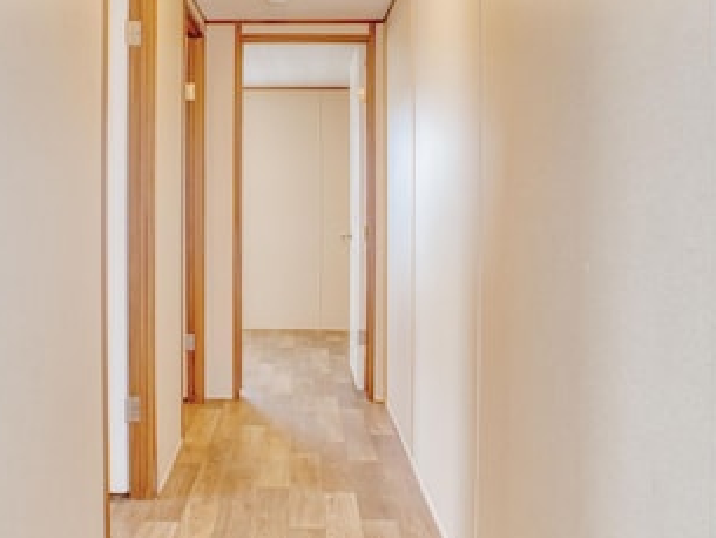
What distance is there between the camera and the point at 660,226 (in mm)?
1109

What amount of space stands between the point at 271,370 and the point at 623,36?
4.59 metres

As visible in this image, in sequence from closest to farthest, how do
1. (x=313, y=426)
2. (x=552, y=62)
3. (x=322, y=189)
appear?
(x=552, y=62), (x=313, y=426), (x=322, y=189)

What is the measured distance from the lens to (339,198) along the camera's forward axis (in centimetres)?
706

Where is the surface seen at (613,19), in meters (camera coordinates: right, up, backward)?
(0.40, 0.40, -1.26)

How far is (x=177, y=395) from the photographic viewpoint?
360 cm

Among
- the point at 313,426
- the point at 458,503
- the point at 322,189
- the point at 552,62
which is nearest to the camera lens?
the point at 552,62

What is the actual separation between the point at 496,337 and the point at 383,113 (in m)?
2.67

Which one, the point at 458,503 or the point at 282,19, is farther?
the point at 282,19

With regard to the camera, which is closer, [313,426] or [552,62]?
[552,62]

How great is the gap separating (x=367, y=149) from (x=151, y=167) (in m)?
1.90

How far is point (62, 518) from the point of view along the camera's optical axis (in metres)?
1.78

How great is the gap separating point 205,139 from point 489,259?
2.71m

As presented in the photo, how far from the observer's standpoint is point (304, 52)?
5.47 m

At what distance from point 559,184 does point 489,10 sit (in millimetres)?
765

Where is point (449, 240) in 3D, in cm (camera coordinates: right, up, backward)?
(29, 10, -259)

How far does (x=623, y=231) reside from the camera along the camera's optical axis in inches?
48.9

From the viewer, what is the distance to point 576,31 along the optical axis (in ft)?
4.65

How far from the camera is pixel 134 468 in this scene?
9.92ft

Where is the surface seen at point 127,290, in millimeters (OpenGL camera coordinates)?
(-910, -82, -2934)

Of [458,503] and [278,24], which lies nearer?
[458,503]

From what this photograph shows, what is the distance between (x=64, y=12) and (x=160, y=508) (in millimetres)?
1981

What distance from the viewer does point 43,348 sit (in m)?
1.61
